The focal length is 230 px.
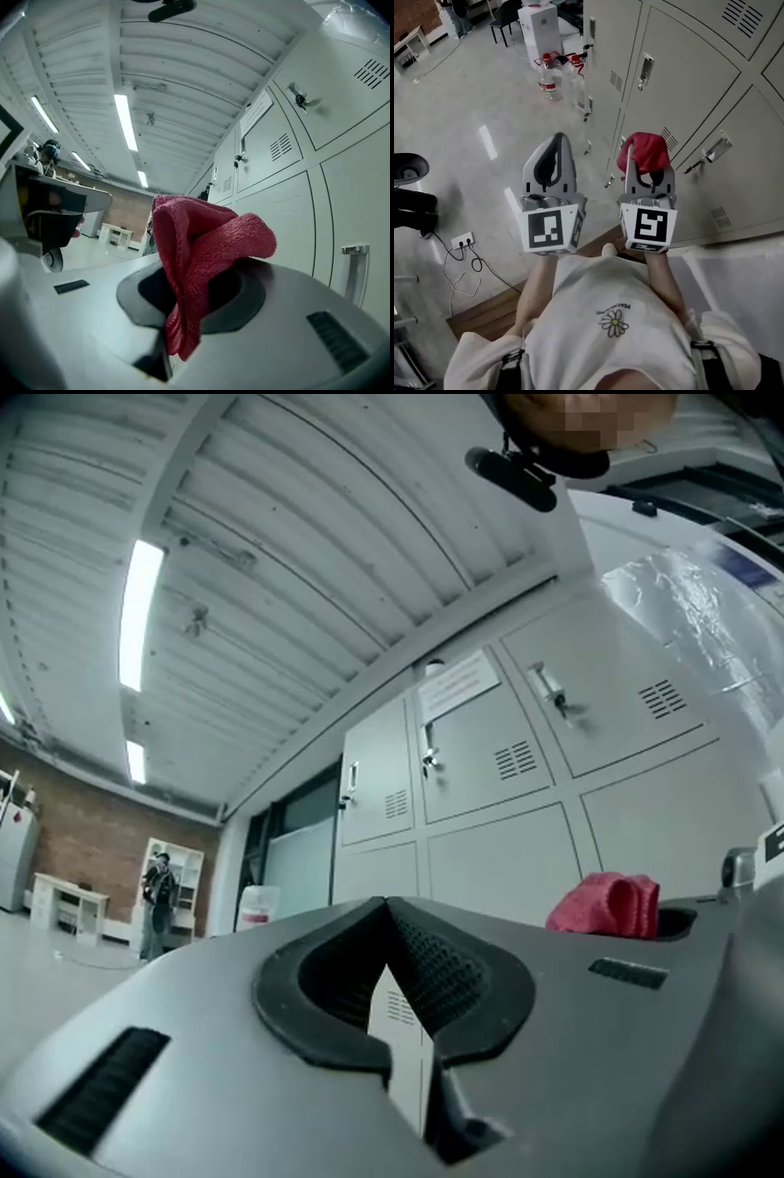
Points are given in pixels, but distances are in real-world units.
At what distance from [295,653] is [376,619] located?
668 millimetres

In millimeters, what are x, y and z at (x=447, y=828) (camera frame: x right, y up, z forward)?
(112, -84, 452)

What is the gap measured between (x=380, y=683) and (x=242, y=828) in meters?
3.473

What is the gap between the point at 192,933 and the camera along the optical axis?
2651mm

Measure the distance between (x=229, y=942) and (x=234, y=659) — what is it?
217.2cm

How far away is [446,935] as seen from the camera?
7.3cm

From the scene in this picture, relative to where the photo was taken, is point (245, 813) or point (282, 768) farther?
point (245, 813)

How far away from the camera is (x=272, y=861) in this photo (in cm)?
283.0

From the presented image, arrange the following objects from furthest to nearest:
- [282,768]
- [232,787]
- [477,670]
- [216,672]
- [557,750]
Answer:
[232,787]
[282,768]
[216,672]
[477,670]
[557,750]

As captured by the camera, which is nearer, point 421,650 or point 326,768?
point 421,650

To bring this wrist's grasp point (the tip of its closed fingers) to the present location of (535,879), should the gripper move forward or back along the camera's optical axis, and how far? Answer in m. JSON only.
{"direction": "forward", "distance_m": 0.205}

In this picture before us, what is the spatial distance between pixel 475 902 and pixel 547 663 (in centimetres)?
49.5

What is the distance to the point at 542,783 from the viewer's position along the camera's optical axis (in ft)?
1.174

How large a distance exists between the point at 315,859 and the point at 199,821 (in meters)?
3.099

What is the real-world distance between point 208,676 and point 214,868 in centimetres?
344.2

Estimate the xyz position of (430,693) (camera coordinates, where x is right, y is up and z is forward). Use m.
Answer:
(0.111, 0.260, 0.621)

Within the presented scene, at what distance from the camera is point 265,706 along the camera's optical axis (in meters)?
1.973

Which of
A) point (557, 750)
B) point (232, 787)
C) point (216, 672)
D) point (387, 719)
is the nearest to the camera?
point (557, 750)

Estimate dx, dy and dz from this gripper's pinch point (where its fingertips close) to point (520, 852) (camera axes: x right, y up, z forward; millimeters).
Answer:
(208, -56, 237)

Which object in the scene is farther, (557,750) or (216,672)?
(216,672)

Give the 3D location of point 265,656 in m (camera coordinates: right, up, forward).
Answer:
(-0.980, 1.021, 1.523)

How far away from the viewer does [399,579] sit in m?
1.139

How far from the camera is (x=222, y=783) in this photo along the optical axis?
321.4 cm

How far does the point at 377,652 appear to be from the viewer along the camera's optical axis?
5.253ft

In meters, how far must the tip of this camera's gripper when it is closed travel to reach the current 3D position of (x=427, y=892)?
0.361

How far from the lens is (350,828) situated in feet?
2.142

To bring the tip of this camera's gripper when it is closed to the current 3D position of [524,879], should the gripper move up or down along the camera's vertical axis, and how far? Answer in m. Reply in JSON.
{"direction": "down", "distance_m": 0.095}
